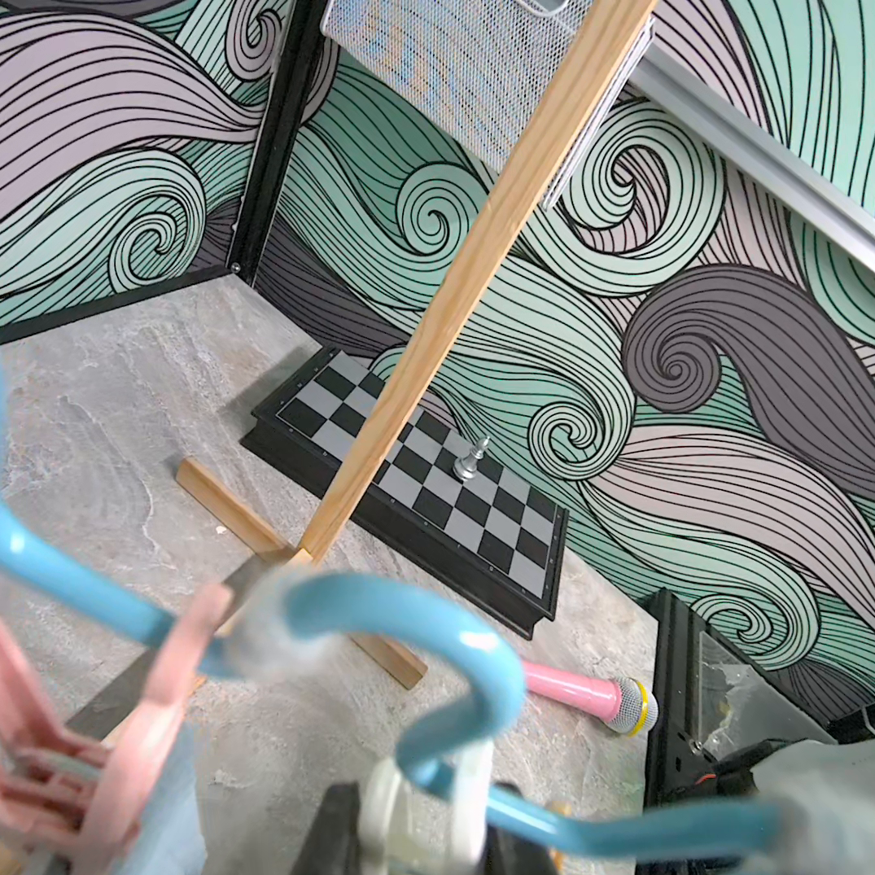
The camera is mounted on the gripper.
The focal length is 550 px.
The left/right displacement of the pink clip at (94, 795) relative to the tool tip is 5.0 cm to the left.
